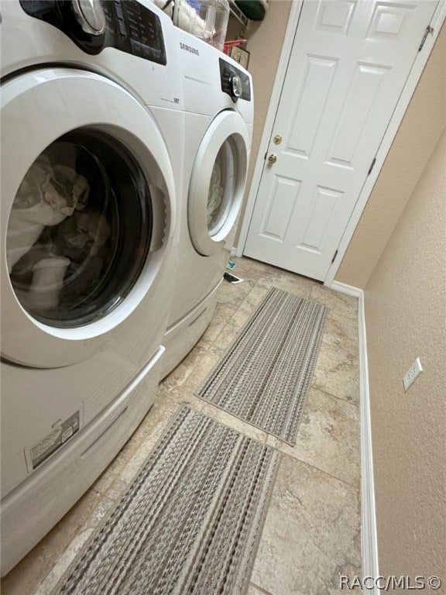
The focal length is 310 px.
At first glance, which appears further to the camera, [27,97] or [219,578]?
[219,578]

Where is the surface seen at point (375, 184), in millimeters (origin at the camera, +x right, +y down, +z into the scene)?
(1013, -751, 2047)

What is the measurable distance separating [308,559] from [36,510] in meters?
0.72

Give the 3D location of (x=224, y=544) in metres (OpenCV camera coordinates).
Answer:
(0.01, 0.68, 0.85)

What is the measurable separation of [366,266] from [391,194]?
19.9 inches

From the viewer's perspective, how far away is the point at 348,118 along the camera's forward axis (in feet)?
6.43

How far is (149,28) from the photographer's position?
1.87ft

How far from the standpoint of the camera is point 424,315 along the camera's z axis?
1.09m

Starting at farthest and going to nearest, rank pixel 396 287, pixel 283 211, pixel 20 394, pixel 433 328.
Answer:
pixel 283 211, pixel 396 287, pixel 433 328, pixel 20 394

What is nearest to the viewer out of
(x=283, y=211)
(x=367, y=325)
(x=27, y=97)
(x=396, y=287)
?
(x=27, y=97)

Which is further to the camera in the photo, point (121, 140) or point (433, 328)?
point (433, 328)

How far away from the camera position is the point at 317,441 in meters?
1.20

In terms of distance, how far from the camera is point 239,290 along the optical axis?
2.10 metres

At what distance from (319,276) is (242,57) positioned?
5.16 feet

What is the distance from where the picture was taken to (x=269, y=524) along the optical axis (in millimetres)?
915

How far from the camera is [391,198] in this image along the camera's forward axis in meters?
2.04

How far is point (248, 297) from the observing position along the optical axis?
2035mm

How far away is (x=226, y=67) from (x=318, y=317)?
148cm

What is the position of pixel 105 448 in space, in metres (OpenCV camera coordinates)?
(-0.33, 0.42, 0.86)

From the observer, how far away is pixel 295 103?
2.03m

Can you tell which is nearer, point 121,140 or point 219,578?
point 121,140

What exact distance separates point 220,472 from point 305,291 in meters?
1.55

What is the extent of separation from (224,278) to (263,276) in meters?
0.34
